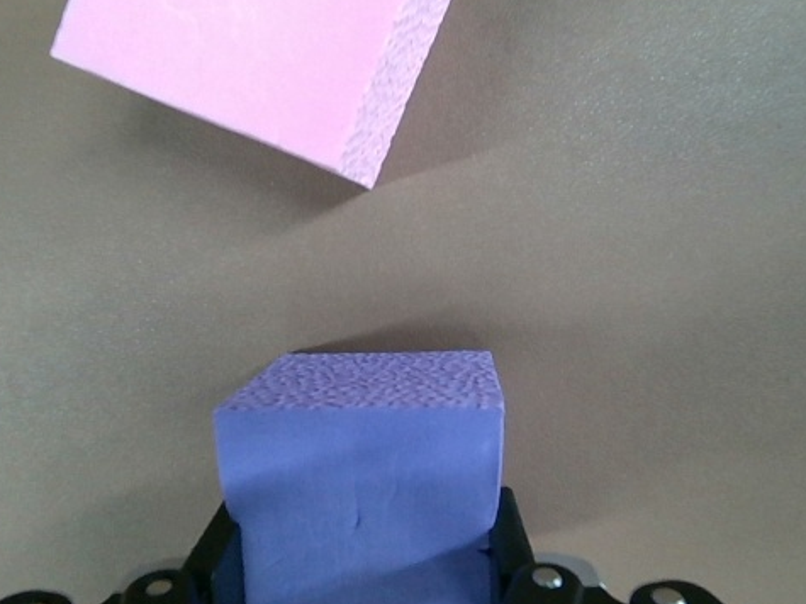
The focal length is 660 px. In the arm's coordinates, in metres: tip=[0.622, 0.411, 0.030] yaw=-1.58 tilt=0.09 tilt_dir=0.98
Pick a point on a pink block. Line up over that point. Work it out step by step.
Pink block: at (270, 4)
Going straight down, the gripper lands at: (369, 518)
Gap right in the picture ≈ -0.013 m
Gap up in the picture ≈ 0.116 m
Picture right, in the arm's axes = (cos(yaw), sin(yaw)) = (cos(-1.58), sin(-1.58)) = (-0.009, -1.000)
Picture up, in the arm's axes = (-sin(yaw), cos(yaw)) = (1.000, -0.009)
Move = gap right × picture right + gap up × picture up = -0.013 × (-0.009, -1.000) + 0.116 × (1.000, -0.009) = (0.116, 0.012) m
Target = tip + move = (0.622, 0.411) + (0.116, 0.012) = (0.738, 0.423) m
Distance to move = √(0.116² + 0.012²) = 0.117 m
Lined up already (within 0.02 m)? 0.117 ≥ 0.02, so no
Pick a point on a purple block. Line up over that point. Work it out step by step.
Purple block: at (362, 467)
Going straight down, the gripper lands at: (369, 518)
Gap right in the picture ≈ 0.003 m
Gap up in the picture ≈ 0.024 m
Picture right, in the arm's axes = (cos(yaw), sin(yaw)) = (cos(-1.58), sin(-1.58)) = (-0.009, -1.000)
Picture up, in the arm's axes = (-sin(yaw), cos(yaw)) = (1.000, -0.009)
Move = gap right × picture right + gap up × picture up = 0.003 × (-0.009, -1.000) + 0.024 × (1.000, -0.009) = (0.024, -0.003) m
Target = tip + move = (0.622, 0.411) + (0.024, -0.003) = (0.646, 0.408) m
Distance to move = √(0.024² + (-0.003)²) = 0.024 m
Lined up already (within 0.02 m)? 0.024 ≥ 0.02, so no
